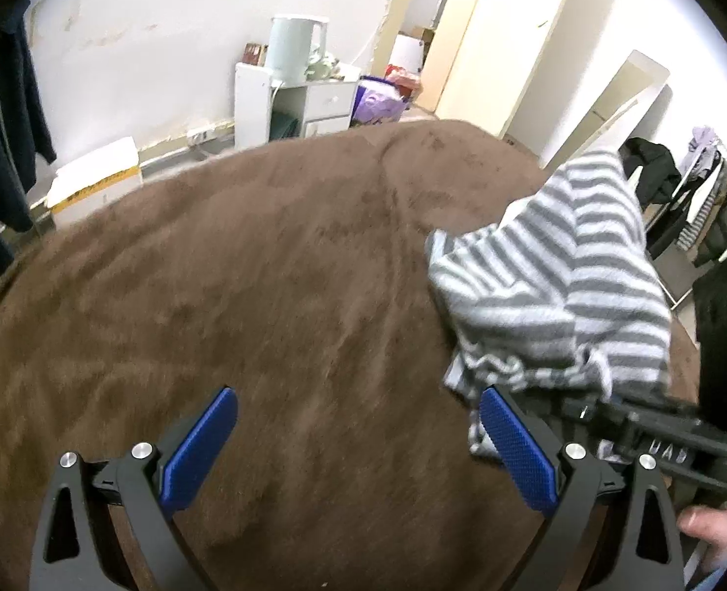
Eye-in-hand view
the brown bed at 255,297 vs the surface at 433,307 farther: The surface at 433,307
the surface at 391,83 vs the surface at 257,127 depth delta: 39cm
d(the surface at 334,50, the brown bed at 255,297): 144cm
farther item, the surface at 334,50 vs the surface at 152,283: The surface at 334,50
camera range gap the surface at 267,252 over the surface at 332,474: 7cm
